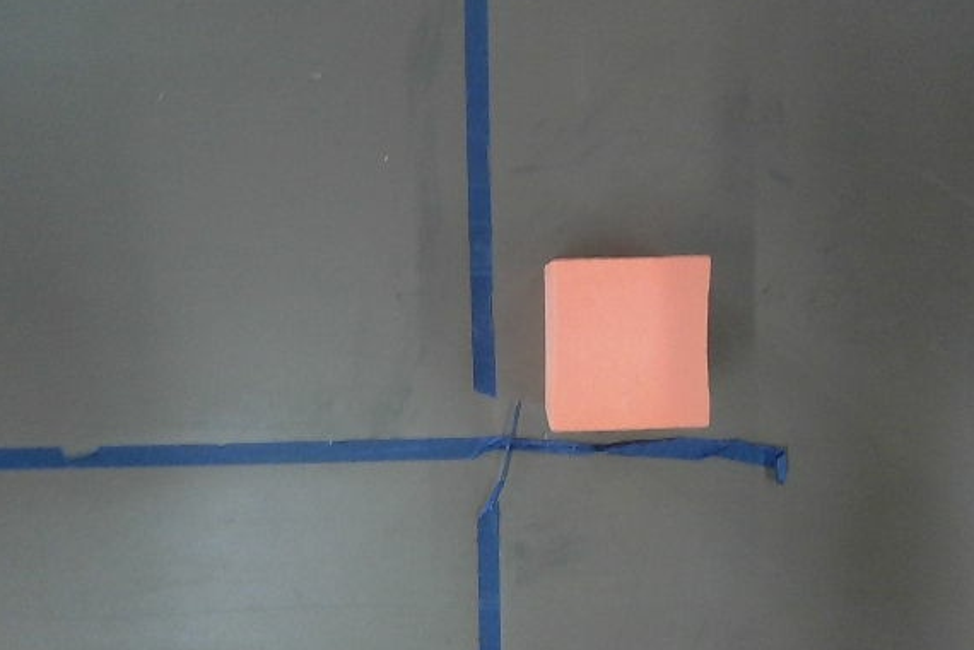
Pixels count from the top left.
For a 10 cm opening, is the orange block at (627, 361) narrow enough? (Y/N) Y
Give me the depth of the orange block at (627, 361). Around 28.9 cm.
